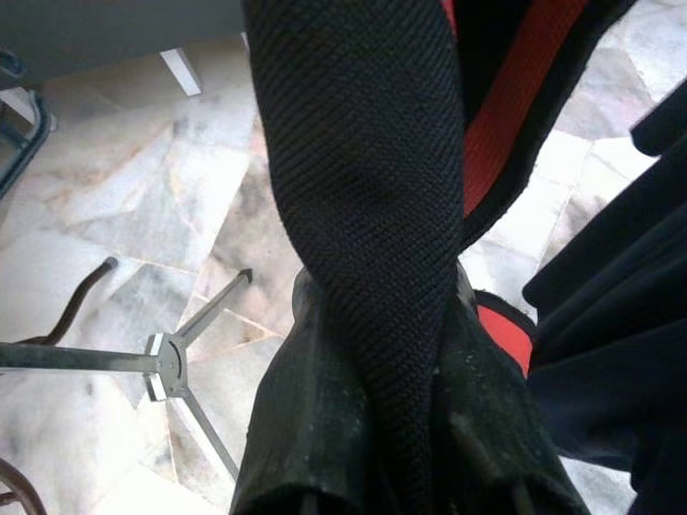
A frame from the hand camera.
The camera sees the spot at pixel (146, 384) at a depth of 49.6 cm.
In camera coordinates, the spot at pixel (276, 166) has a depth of 6.1 cm.
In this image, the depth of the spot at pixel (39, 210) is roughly 100.0 cm.
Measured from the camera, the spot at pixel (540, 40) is 7.0 cm away.
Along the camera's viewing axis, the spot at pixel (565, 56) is 6.9 cm out.
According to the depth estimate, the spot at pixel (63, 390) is 82.9 cm from the camera.
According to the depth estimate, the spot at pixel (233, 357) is 80.7 cm from the camera.
